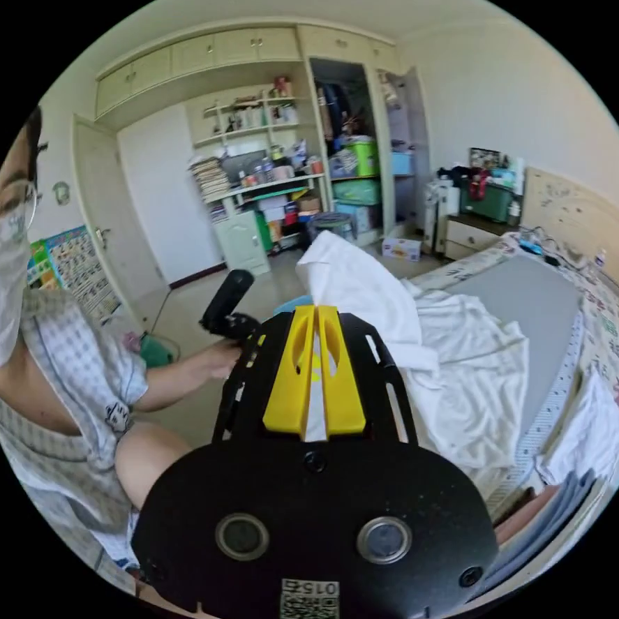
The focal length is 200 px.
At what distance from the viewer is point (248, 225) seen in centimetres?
224.9

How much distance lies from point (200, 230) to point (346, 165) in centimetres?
232.7

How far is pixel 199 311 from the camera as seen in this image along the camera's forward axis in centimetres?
219.3

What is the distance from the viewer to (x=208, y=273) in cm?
309.8

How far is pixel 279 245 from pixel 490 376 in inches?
125.51

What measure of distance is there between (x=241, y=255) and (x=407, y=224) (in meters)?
2.665

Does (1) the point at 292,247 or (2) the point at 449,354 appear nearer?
(2) the point at 449,354

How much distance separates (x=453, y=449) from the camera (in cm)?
26.4

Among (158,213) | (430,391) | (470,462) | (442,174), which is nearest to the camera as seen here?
(470,462)

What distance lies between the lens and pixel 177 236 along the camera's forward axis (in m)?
2.607

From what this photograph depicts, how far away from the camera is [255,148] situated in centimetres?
221.3

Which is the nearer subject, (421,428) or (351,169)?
(421,428)

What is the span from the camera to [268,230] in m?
2.617

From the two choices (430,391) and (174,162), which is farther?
(174,162)

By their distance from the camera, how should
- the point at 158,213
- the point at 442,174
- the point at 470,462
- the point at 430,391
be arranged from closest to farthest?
1. the point at 470,462
2. the point at 430,391
3. the point at 442,174
4. the point at 158,213

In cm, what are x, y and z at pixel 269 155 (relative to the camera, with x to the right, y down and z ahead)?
(-59.8, -216.2, 226.7)

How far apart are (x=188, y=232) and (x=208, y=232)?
1.079 ft

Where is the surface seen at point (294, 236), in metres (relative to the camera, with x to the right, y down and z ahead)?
(-0.256, -1.161, 3.045)

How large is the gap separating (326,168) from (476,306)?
238.3cm

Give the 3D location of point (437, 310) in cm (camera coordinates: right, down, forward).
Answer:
(44.5, 0.1, 60.1)

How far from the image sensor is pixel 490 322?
1.605 ft

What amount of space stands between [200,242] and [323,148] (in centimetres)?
225.2

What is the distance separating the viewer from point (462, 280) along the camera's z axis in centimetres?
74.9
